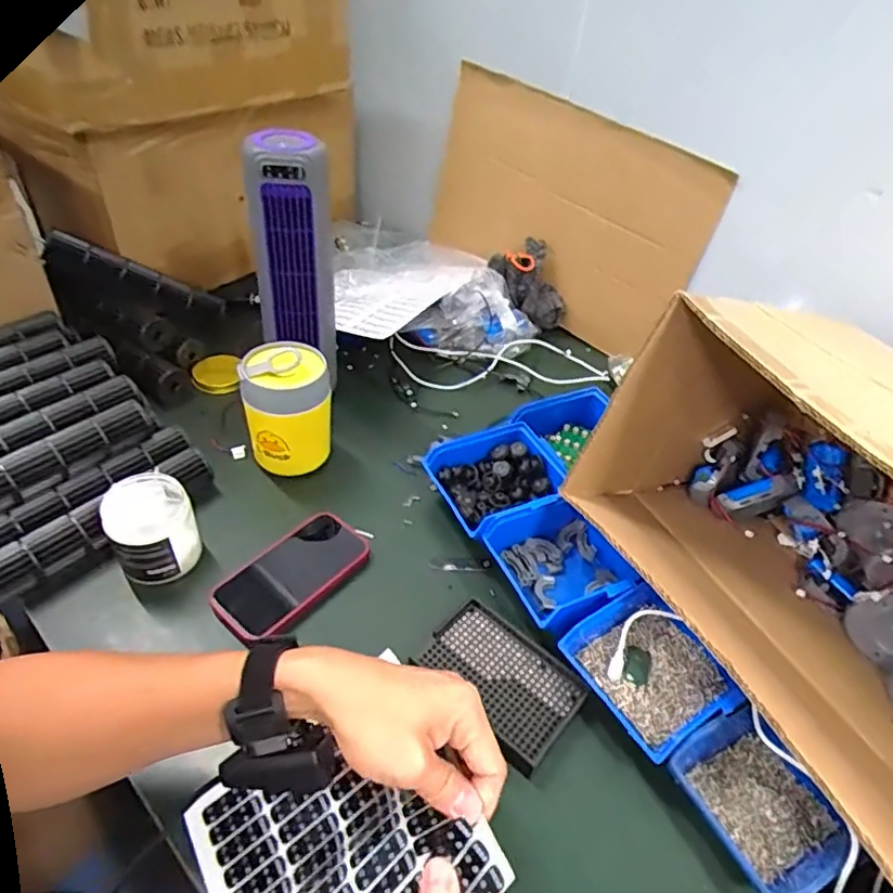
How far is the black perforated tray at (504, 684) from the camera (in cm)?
53.6
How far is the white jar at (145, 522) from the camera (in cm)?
59.7
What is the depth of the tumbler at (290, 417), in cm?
69.3
